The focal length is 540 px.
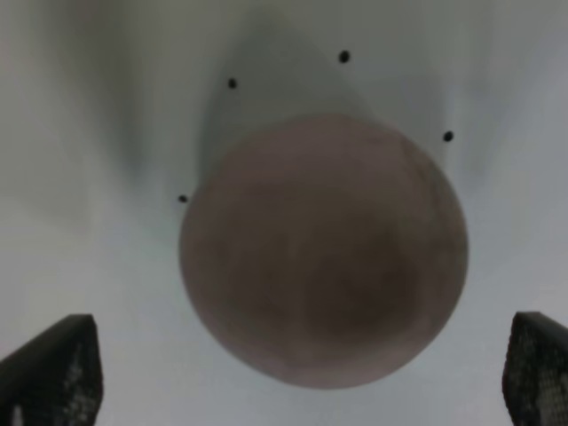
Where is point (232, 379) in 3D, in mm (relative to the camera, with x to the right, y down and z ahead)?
(-16, 51, 166)

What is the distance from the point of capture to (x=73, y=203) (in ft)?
0.50

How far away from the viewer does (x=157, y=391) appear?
0.17m

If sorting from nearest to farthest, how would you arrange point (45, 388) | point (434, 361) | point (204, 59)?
point (45, 388), point (204, 59), point (434, 361)

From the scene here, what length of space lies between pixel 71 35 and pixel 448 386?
146 mm

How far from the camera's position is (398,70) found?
5.63 inches

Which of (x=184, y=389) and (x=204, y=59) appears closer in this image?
(x=204, y=59)

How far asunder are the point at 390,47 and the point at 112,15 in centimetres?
7.2

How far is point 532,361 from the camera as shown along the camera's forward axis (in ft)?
0.34

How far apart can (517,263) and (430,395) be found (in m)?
0.05

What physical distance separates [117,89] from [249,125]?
3.6cm

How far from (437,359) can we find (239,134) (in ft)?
0.29

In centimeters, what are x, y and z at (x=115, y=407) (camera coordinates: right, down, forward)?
(-5.2, 6.0, 16.8)

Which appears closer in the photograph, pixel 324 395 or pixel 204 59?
pixel 204 59

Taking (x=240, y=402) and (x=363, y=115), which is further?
(x=240, y=402)

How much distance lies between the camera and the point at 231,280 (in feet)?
0.37

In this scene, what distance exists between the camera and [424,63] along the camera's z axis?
0.14 m

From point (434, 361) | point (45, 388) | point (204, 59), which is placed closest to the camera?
point (45, 388)

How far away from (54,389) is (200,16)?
95 millimetres

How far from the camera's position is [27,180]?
15.1cm

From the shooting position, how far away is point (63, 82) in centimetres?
14.4

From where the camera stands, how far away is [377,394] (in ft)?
0.55

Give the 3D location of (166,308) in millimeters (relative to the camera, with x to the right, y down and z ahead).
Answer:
(-35, 28, 160)
